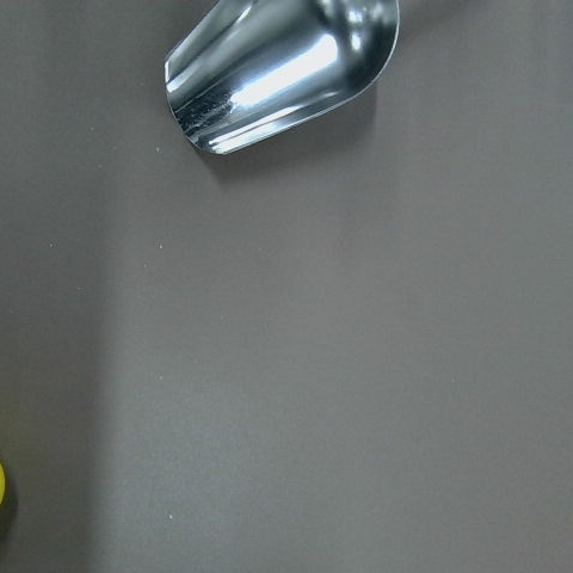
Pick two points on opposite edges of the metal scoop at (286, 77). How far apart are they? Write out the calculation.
True size ≈ 13.0 cm
Opposite edges: (165, 77), (377, 77)
Size in pixels = 377 - 165 = 212 px
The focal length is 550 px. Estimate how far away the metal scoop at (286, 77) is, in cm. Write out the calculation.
Depth = focal length × true size / size in pixels = 550 × 13.0 / 212 = 33.7 cm
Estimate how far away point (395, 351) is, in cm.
37.7
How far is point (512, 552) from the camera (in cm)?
39.0
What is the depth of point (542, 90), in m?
0.38
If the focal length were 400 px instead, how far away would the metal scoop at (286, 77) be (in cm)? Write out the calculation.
Depth = focal length × true size / size in pixels = 400 × 13.0 / 212 = 24.5 cm
